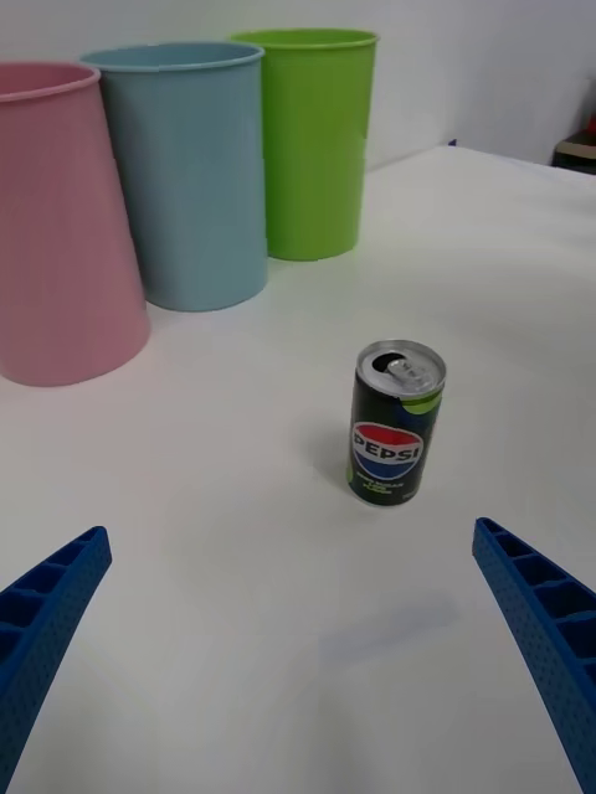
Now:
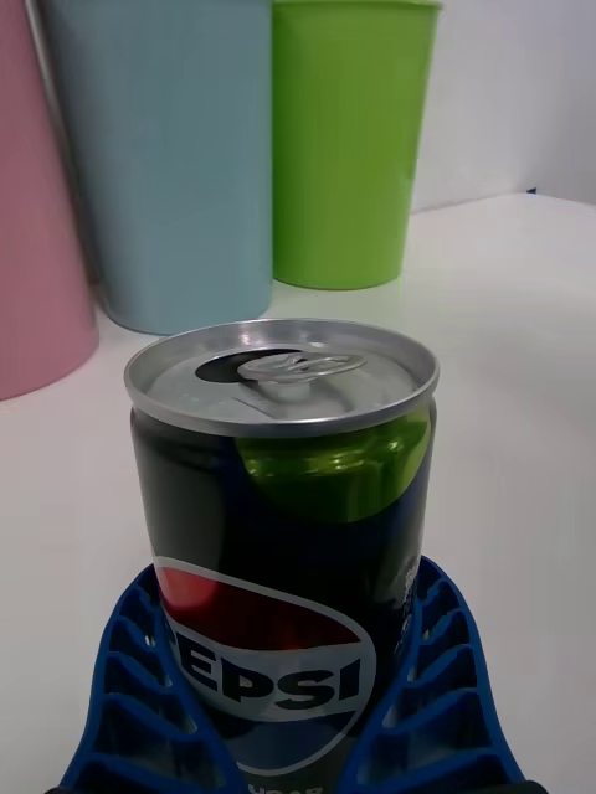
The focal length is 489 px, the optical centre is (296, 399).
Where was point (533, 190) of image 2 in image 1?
[454, 142]
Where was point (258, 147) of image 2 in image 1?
[257, 166]
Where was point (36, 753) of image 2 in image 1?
[238, 547]
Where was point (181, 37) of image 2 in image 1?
[207, 103]
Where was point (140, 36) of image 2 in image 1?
[179, 106]
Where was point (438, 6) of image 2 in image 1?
[377, 40]
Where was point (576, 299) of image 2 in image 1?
[490, 251]
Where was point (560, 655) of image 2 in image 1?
[483, 472]
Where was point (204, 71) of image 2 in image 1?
[222, 123]
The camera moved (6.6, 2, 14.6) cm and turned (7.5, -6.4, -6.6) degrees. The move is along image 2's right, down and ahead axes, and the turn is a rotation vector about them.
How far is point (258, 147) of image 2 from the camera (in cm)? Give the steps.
Match in image 1: (257, 166)
Lens distortion: small
Without the rotation = (257, 166) rotated by (-7.5, 6.4, 6.6) degrees = (334, 241)
Parallax in y = 241 − 147 = 94 px
Pixels from centre = 241 − 399 = -158 px
Depth = (focal length × move down − pixels from centre × move ahead) ÷ parallax = (489 × 2 − (-158) × 14.6) ÷ 94 = (978 − (-2306.8)) ÷ 94 = 3284.8 ÷ 94 = 34.9 cm
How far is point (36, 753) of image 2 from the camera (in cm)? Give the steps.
Match in image 1: (238, 547)
Lens distortion: small
Without the rotation = (238, 547) rotated by (-7.5, 6.4, 6.6) degrees = (270, 613)
Parallax in x = 270 − 36 = 234 px
Pixels from centre = 270 − 296 = -26 px
Depth = (focal length × move right − pixels from centre × move ahead) ÷ parallax = (489 × 6.6 − (-26) × 14.6) ÷ 234 = (3227.4 − (-379.6)) ÷ 234 = 3607 ÷ 234 = 15.4 cm
